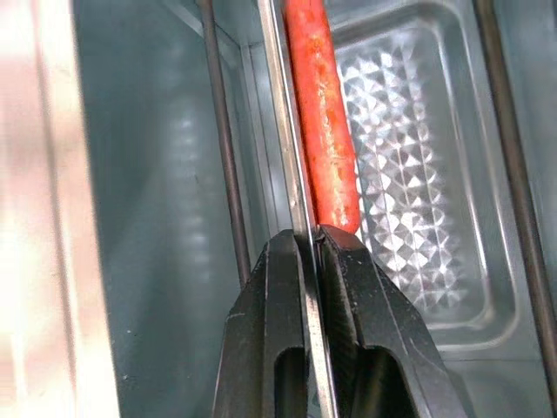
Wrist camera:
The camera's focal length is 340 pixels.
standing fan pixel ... Not in this picture.
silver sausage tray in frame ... Yes.
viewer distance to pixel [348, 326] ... 63 millimetres.
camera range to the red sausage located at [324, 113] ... 101 millimetres.
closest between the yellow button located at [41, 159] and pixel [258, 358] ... No yellow button in this image.
